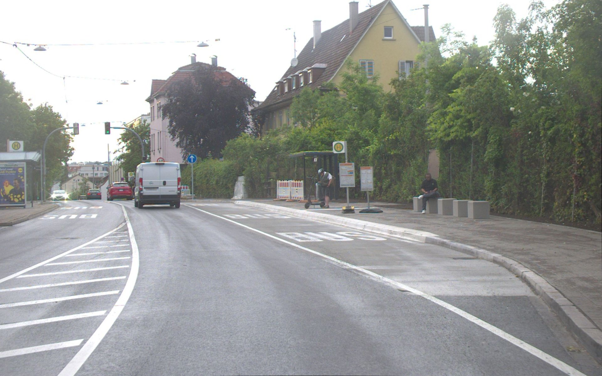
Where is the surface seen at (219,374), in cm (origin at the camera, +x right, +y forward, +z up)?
(-59, 803, -142)

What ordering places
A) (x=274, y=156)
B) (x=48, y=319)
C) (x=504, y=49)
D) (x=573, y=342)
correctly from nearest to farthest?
(x=573, y=342)
(x=48, y=319)
(x=504, y=49)
(x=274, y=156)

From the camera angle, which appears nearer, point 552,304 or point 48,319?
point 48,319

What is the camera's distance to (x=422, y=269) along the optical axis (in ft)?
56.9

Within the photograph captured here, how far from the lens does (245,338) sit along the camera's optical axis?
9920mm

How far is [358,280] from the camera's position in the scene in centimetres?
1543

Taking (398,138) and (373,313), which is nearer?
(373,313)

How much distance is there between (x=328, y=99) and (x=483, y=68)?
122 feet

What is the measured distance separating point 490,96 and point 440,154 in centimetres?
922

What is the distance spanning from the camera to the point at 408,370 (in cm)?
835

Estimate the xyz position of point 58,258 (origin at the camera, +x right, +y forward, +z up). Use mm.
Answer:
(-4411, 19669, -1351)

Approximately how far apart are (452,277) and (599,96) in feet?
39.6

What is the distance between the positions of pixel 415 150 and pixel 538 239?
2655cm

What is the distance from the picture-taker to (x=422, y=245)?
75.2 feet

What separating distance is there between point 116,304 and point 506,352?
16.5ft

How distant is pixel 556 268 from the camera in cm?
1586

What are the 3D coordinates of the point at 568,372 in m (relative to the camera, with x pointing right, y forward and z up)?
(2.03, 8.11, -1.41)

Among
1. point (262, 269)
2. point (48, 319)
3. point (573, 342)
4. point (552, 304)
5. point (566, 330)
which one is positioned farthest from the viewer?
point (262, 269)

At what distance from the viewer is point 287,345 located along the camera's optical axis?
936 centimetres

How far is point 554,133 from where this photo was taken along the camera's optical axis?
28.8m

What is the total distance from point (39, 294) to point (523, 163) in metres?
21.1

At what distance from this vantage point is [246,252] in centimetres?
2118

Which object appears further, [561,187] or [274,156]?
[274,156]
